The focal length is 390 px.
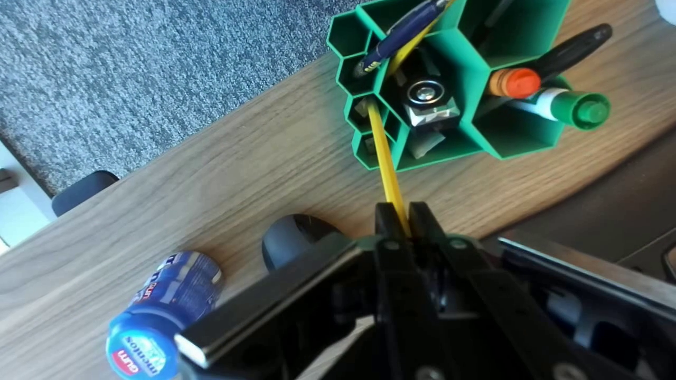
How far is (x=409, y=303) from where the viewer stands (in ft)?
0.306

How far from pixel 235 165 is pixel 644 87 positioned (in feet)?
1.052

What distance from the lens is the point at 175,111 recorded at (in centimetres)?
104.9

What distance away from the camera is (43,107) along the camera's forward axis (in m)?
1.050

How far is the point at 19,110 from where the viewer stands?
3.453ft

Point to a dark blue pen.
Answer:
(404, 29)

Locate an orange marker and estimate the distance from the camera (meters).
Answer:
(515, 83), 0.190 meters

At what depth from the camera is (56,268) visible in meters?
0.345

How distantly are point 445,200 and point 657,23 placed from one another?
0.195m

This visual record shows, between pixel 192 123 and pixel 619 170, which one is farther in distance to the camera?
pixel 192 123

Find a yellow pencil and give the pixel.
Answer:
[387, 163]

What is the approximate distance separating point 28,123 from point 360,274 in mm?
1288

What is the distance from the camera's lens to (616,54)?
0.937ft

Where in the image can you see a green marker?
(580, 110)

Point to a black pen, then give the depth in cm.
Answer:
(576, 50), 19.3 cm

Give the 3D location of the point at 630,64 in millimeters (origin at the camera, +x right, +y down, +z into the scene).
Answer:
(218, -93, 288)

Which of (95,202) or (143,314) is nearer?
(143,314)

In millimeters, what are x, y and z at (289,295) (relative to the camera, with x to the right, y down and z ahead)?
(-13, 28, 101)

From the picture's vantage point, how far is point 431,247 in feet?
0.451

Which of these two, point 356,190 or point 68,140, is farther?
point 68,140

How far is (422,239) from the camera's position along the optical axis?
14.5 centimetres

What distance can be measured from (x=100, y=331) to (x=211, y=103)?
776 mm

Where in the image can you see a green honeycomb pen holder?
[472, 58]
